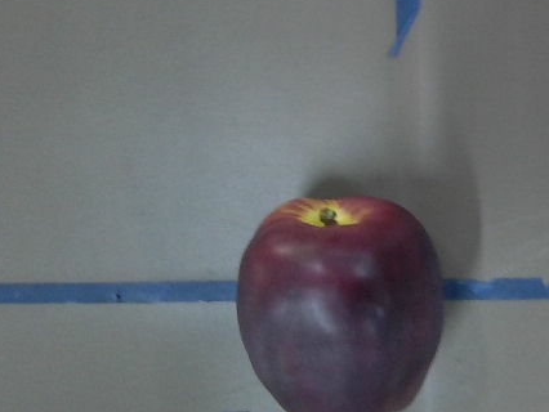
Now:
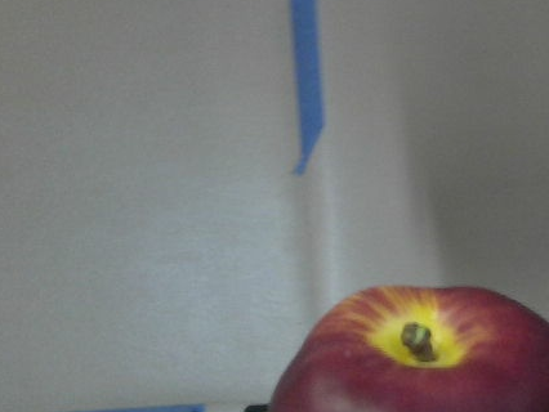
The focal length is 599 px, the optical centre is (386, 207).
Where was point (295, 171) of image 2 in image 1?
[391, 54]
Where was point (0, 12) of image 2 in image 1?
out of view
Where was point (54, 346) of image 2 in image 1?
[151, 217]
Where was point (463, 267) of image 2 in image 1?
out of view
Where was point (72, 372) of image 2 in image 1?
[166, 243]
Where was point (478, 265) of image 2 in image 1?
out of view
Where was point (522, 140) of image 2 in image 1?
out of view
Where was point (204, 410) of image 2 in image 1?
hidden
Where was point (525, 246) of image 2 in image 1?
out of view
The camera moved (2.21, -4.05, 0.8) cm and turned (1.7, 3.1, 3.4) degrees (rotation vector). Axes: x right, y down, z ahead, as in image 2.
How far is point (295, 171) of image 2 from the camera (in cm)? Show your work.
Match in image 1: (391, 54)
Lens distortion: small
Without the rotation = (391, 54) rotated by (-1.7, -3.1, -3.4) degrees = (350, 74)
Disparity in y = 74 - 171 = -97 px
Pixels from centre = 74 - 207 = -133 px
Depth = (focal length * move down - pixels from centre * move ahead) / disparity = (599 * (-4.05) - (-133) * 0.8) / (-97) = (-2425.95 - (-106.4)) / (-97) = -2319.55 / (-97) = 23.9 cm
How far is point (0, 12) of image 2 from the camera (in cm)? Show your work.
Match in image 1: out of view, so can't triangulate
Estimated depth ≈ 22.7 cm
